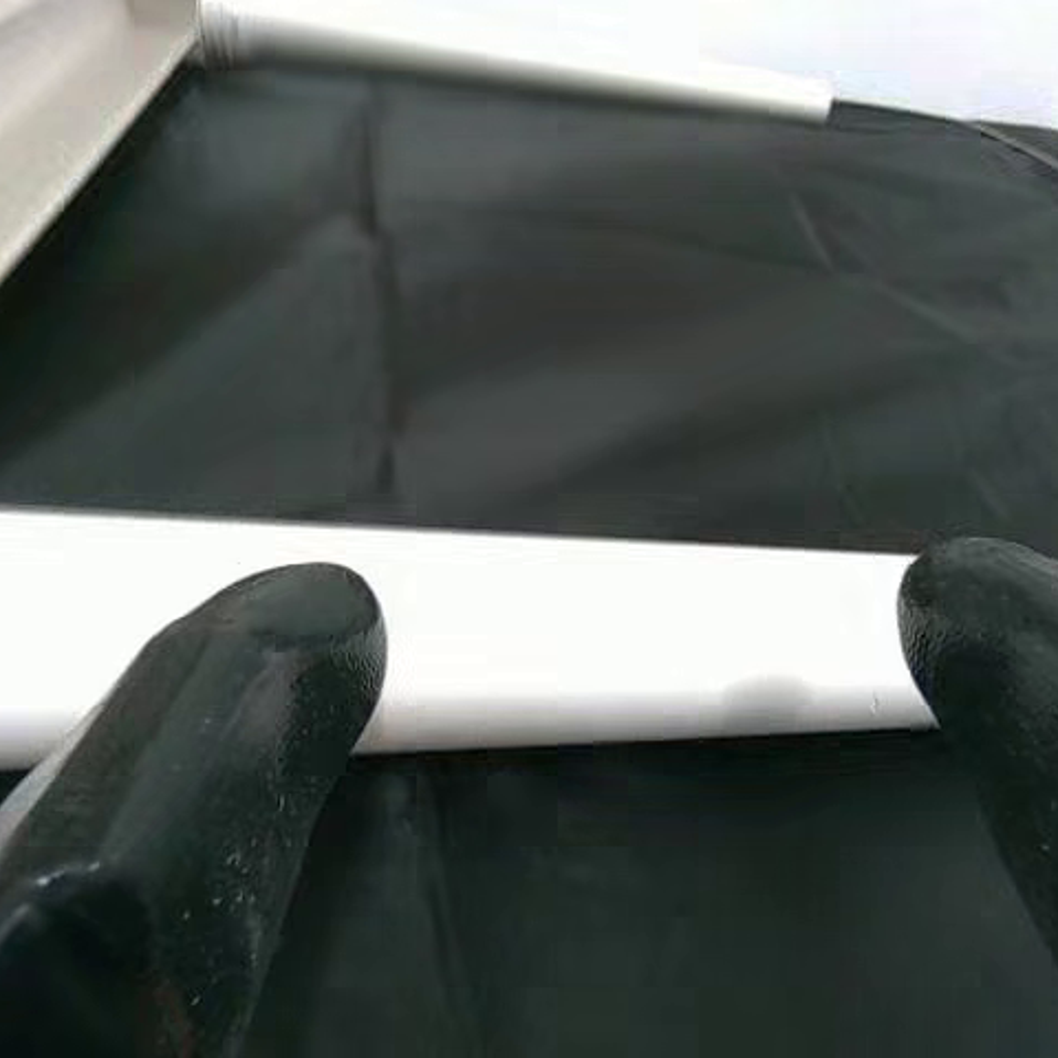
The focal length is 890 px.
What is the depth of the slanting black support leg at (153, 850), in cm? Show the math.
True size ≈ 2.3 cm
Edge pixels: (41, 767), (275, 940)
Apparent size = √((275 − 41)² + (940 − 767)²) = 291 px
Depth = focal length × true size / apparent size = 890 × 2.3 / 291 = 7.0 cm
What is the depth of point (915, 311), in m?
0.332
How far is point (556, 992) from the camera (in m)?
0.111
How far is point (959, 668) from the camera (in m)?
0.089
